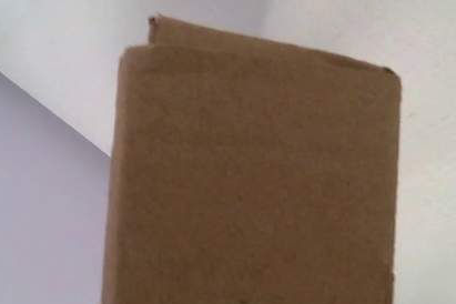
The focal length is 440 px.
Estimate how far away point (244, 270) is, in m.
0.06
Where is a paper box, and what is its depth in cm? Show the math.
Pixel: (249, 269)
Edges: (105, 246), (393, 256)
Apparent size = √((393 − 105)² + (256 − 246)²) = 288 px
True size ≈ 4.1 cm
Distance from the camera = focal length × true size ÷ apparent size = 440 × 4.1 ÷ 288 = 6.3 cm
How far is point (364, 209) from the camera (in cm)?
6.3
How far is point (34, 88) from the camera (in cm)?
62.6
